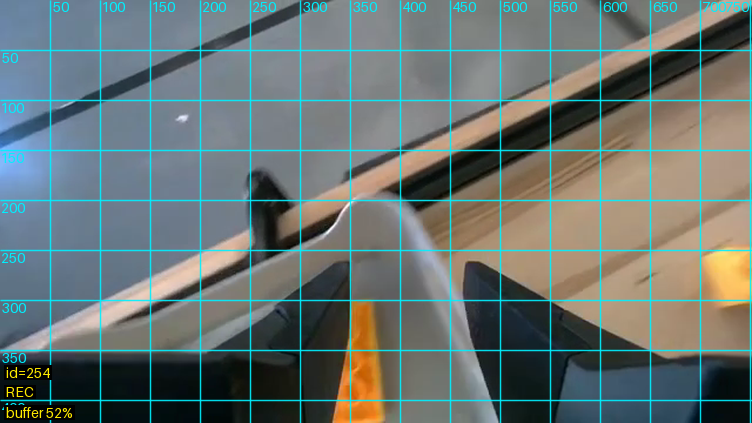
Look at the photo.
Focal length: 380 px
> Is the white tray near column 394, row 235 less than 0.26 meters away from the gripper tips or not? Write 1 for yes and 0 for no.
1
